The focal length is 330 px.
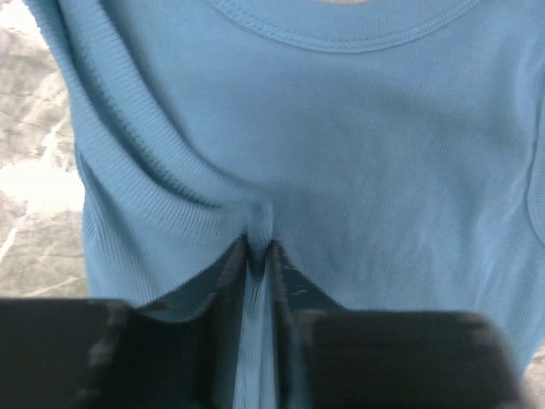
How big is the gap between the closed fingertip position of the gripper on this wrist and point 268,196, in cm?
2.4

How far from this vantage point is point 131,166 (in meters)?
0.141

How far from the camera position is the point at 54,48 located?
0.123m

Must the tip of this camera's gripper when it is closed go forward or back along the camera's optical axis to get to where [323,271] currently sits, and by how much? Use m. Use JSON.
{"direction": "forward", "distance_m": 0.026}

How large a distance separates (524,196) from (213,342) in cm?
18.7

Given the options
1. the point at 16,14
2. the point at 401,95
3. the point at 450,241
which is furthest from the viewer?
the point at 450,241

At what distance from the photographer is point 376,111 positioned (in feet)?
0.502

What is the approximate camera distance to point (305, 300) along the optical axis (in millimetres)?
82

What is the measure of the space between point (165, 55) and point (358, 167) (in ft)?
0.323

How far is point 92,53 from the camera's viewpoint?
127 mm

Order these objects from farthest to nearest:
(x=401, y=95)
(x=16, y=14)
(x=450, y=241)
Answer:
(x=450, y=241) > (x=401, y=95) > (x=16, y=14)

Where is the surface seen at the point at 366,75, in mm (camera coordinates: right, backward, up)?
(42, -147, 58)

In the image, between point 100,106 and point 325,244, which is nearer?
point 100,106

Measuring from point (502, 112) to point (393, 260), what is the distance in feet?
0.296

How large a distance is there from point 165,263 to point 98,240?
3.1 cm

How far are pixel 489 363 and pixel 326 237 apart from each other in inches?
5.49

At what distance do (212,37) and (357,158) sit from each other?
83 millimetres

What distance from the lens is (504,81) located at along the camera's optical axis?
0.156 metres

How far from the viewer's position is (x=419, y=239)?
0.177 metres

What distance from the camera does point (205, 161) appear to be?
0.148 metres

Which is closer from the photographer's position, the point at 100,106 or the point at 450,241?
the point at 100,106

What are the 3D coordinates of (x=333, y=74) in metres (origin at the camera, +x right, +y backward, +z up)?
(0.027, -0.145, 0.058)

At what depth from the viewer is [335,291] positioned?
0.181 meters

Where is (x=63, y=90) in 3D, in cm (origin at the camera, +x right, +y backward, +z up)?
(-8.3, -13.2, 4.6)

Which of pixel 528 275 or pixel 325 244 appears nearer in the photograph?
pixel 325 244

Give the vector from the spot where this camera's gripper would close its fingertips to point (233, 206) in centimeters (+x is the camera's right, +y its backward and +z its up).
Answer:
(-1.1, -0.5, 1.8)

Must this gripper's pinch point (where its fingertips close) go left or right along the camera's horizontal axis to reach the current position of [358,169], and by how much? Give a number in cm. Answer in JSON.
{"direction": "right", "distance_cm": 4.8}
